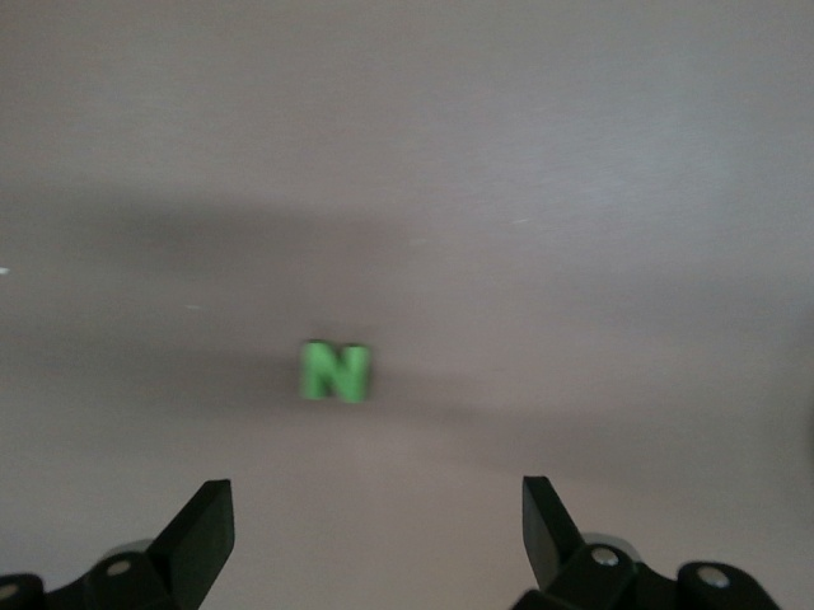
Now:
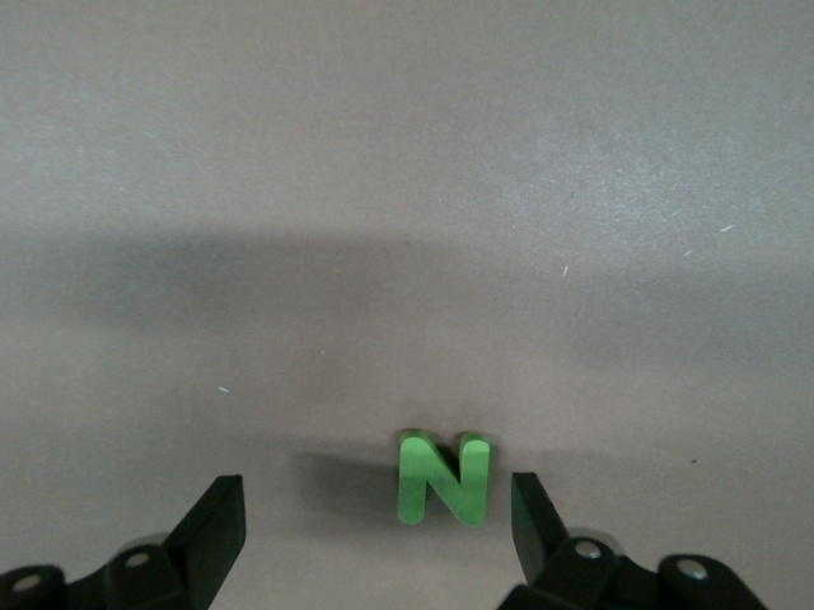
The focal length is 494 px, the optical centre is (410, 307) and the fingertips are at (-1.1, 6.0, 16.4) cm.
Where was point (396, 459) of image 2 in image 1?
[304, 359]
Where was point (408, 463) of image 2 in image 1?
[311, 360]
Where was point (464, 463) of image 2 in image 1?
[350, 363]
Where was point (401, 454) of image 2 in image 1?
[305, 355]
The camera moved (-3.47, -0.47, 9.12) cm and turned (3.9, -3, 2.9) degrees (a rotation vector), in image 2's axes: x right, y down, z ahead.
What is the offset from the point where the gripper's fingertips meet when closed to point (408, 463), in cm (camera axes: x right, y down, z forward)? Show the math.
In image 1: (311, 360)
Lens distortion: small
With the camera's turn undone = (311, 360) rotated by (-3.9, 3, -2.9) degrees = (340, 398)
Shift in x = 340 − 408 = -68 px
Pixels from centre = 340 − 410 = -70 px
Depth = (focal length × move right − pixels from centre × move ahead) ÷ shift = (494 × (-3.47) − (-70) × 9.12) ÷ (-68) = (-1714.18 − (-638.4)) ÷ (-68) = -1075.78 ÷ (-68) = 15.8 cm
Right of the camera = (x − centre x) × depth ÷ focal length = (408 − 410) × 15.8 ÷ 494 = -0.1 cm
Down from the camera = (y − centre y) × depth ÷ focal length = (463 − 307) × 15.8 ÷ 494 = 5.0 cm
Offset = (right, down, depth) − fingertips = (-0.1, 5.0, 15.8) − (-1.1, 6.0, 16.4) = (1.0, -1.0, -0.6) cm
Between the fingers? maybe
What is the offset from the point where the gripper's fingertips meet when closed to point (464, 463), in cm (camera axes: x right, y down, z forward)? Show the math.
In image 1: (350, 363)
Lens distortion: small
With the camera's turn undone = (350, 363) rotated by (-3.9, 3, -2.9) degrees = (379, 399)
Shift in x = 379 − 464 = -85 px
Pixels from centre = 379 − 410 = -31 px
Depth = (focal length × move right − pixels from centre × move ahead) ÷ shift = (494 × (-3.47) − (-31) × 9.12) ÷ (-85) = (-1714.18 − (-282.72)) ÷ (-85) = -1431.46 ÷ (-85) = 16.8 cm
Right of the camera = (x − centre x) × depth ÷ focal length = (464 − 410) × 16.8 ÷ 494 = 1.8 cm
Down from the camera = (y − centre y) × depth ÷ focal length = (463 − 307) × 16.8 ÷ 494 = 5.3 cm
Offset = (right, down, depth) − fingertips = (1.8, 5.3, 16.8) − (-1.1, 6.0, 16.4) = (2.9, -0.7, 0.4) cm
Between the fingers? maybe
